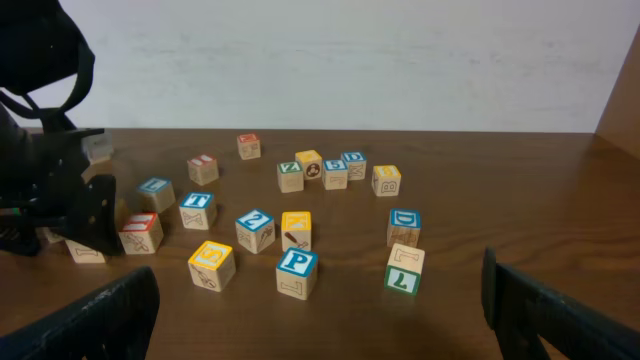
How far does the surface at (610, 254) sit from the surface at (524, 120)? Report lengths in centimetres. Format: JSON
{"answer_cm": 35.4}
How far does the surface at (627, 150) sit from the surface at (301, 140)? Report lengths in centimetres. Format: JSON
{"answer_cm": 59.4}
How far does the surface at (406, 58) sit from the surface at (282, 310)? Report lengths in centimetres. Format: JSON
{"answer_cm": 47.3}
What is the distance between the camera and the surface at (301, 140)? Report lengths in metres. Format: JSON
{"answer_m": 0.586}
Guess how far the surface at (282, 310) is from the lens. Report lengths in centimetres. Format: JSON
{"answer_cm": 28.5}
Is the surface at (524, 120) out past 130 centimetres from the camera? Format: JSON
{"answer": false}
